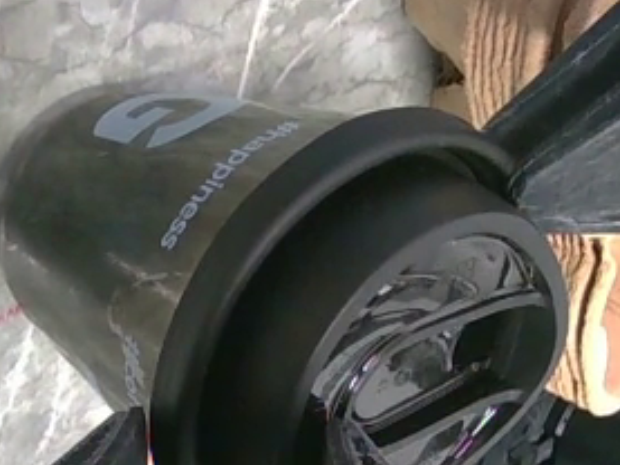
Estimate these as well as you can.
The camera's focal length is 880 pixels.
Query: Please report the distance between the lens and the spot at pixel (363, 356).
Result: 142 mm
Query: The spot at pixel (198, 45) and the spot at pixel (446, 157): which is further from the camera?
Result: the spot at pixel (198, 45)
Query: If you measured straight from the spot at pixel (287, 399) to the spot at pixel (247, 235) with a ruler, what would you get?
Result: 25 mm
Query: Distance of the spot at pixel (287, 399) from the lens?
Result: 129 mm
